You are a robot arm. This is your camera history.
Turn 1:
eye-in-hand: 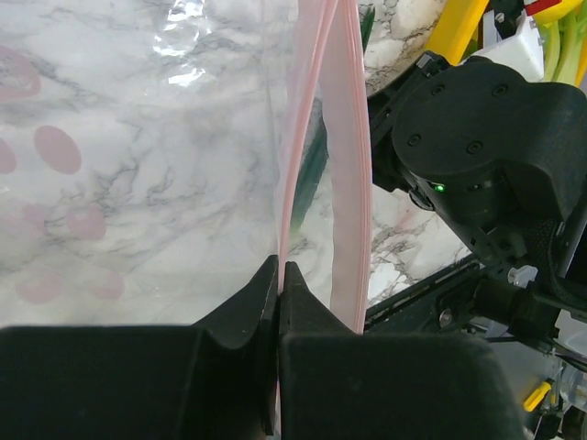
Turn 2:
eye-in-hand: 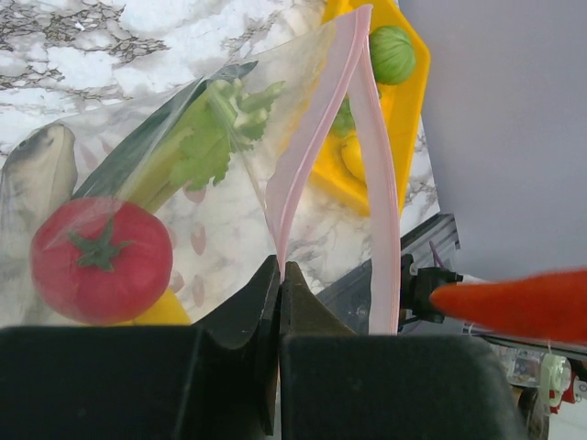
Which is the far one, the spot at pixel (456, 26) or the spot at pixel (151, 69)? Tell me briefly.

The spot at pixel (456, 26), I'd say.

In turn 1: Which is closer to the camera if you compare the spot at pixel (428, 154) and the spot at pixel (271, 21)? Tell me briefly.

Going with the spot at pixel (428, 154).

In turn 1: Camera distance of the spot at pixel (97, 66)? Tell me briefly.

About 24.8 cm from the camera.

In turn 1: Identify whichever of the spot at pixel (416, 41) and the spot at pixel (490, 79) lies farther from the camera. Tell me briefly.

The spot at pixel (416, 41), it's more distant.

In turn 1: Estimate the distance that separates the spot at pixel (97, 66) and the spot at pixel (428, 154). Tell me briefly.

I'd say 23.1 cm.

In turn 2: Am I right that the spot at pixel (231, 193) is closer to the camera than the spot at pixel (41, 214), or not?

No

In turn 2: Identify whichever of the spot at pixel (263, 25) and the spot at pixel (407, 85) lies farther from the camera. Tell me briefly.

the spot at pixel (407, 85)

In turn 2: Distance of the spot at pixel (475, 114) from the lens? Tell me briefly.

The camera is 75.0 cm from the spot at pixel (475, 114).

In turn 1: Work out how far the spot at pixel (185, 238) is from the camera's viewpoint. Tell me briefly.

Somewhere near 30.6 cm.

